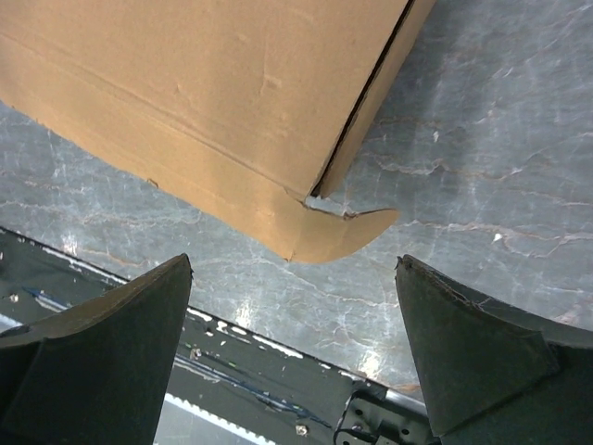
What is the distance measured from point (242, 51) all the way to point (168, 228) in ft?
0.65

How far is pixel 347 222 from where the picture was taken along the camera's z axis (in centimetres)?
18.1

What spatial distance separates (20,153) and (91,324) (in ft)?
1.17

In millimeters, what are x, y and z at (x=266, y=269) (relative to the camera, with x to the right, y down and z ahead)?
(-25, 38, 302)

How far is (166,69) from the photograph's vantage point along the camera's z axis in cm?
17.8

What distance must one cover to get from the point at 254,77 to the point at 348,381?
25.8cm

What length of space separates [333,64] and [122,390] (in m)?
0.14

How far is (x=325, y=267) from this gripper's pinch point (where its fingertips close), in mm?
139

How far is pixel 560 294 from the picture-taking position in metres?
0.24

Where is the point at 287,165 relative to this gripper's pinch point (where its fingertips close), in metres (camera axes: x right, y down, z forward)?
(-0.002, -0.045, 0.024)

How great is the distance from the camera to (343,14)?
0.482 ft

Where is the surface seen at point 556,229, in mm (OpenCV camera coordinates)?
(166, 4, 228)

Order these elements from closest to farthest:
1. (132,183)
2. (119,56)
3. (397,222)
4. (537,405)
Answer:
1. (537,405)
2. (119,56)
3. (397,222)
4. (132,183)

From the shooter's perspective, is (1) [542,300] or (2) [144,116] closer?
(2) [144,116]

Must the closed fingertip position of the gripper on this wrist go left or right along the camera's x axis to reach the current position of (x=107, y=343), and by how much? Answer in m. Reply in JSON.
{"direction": "left", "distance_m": 0.042}

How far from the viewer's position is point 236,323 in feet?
1.08

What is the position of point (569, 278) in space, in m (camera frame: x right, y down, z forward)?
(0.179, 0.036, 0.234)

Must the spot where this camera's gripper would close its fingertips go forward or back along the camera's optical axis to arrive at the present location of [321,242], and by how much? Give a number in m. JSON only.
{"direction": "forward", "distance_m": 0.043}

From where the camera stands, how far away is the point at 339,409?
0.32m

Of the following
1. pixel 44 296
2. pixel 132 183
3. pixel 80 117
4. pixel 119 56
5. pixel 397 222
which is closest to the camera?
pixel 119 56

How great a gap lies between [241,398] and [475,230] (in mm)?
264

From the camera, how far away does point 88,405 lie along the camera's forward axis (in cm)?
7.6

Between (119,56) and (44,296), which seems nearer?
(119,56)

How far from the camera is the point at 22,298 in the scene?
0.40 m

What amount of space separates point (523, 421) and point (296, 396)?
0.954 ft

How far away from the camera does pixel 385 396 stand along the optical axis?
0.30 m
